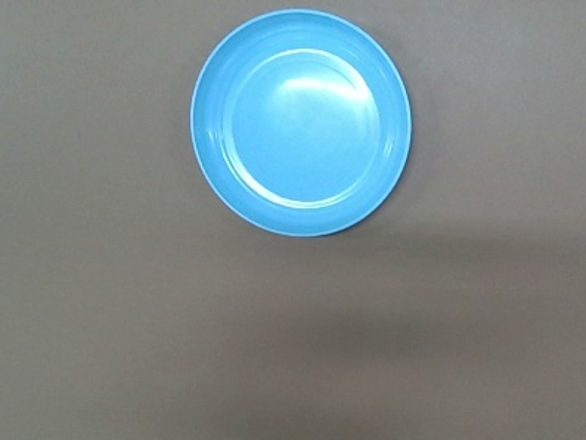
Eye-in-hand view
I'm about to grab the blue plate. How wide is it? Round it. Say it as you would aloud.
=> twenty centimetres
